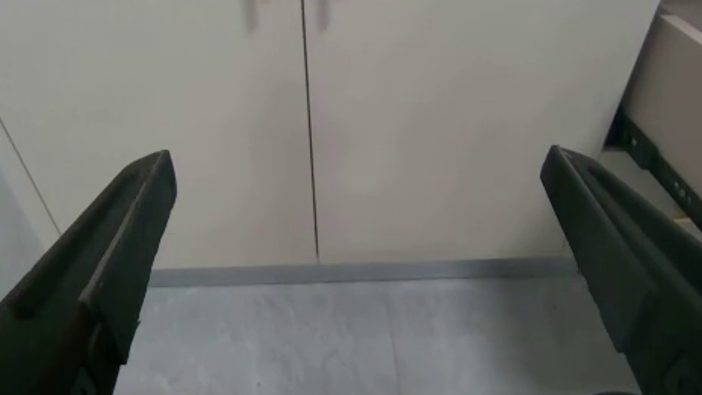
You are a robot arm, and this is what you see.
How far does the camera sit from the cabinet doors at (295, 61)?
[A] 89.4 centimeters
[B] 55.3 centimeters
[C] 144.7 centimeters
-> [B] 55.3 centimeters
How far away does point (413, 105) sit from the point where this was shot?
[A] 60.5 centimeters
[B] 35.7 centimeters
-> [A] 60.5 centimeters
In terms of distance from the camera, does point (285, 17) exceed point (271, 123)?
[A] Yes
[B] No
-> [B] No
What's the distance from my viewpoint to point (264, 377)?
[A] 79.1 centimeters
[B] 43.7 centimeters
-> [A] 79.1 centimeters
Tell me the distance from the viewpoint to point (158, 126).
[A] 59.6 centimeters
[B] 28.9 centimeters
-> [A] 59.6 centimeters
What's the range from the camera to point (395, 130)?
[A] 126.9 centimeters
[B] 31.3 centimeters
[C] 63.0 centimeters
-> [C] 63.0 centimeters
What's the as-the-crow-flies distance from the cabinet doors at (295, 61) to point (158, 126)?
[A] 59.5 centimeters
[B] 19.1 centimeters
[C] 105.2 centimeters
[D] 33.7 centimeters
-> [B] 19.1 centimeters
